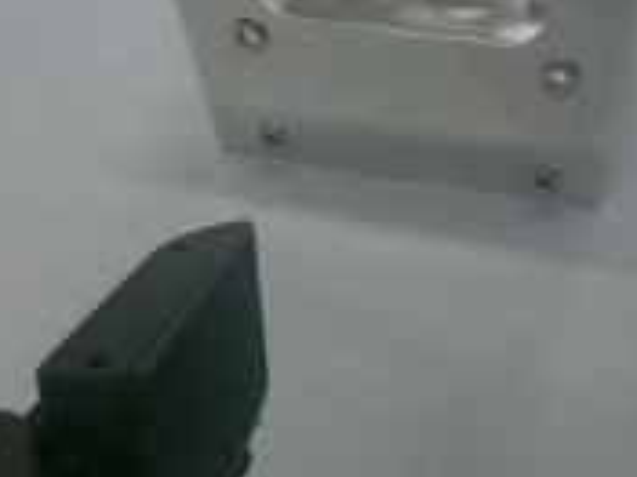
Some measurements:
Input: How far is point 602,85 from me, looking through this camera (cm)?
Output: Point 602,85 appears at a camera distance of 16.4 centimetres.
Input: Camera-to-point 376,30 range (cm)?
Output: The camera depth at point 376,30 is 17.4 centimetres.
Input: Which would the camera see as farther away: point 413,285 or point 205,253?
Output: Looking at point 413,285 and point 205,253, the one further back is point 413,285.
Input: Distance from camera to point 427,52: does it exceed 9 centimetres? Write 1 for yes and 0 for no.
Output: 1
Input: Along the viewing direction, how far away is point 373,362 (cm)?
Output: Point 373,362 lies at roughly 16.9 centimetres from the camera.
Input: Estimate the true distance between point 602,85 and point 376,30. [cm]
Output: The estimated distance from point 376,30 to point 602,85 is 5.0 centimetres.
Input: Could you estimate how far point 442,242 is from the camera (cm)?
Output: Point 442,242 sits 18.9 centimetres from the camera.
